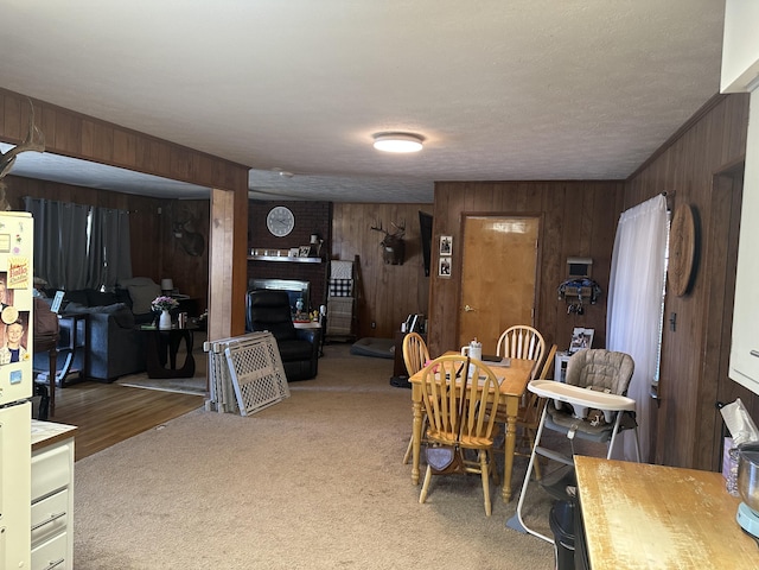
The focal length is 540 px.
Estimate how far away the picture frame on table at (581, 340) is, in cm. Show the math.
Edge pixels: (576, 327), (576, 352)
Physical size ≈ 25.7 cm
Size in pixels = 352 - 327 = 25 px
Depth = focal length · physical size / size in pixels = 540 · 25.7 / 25 = 555.1 cm
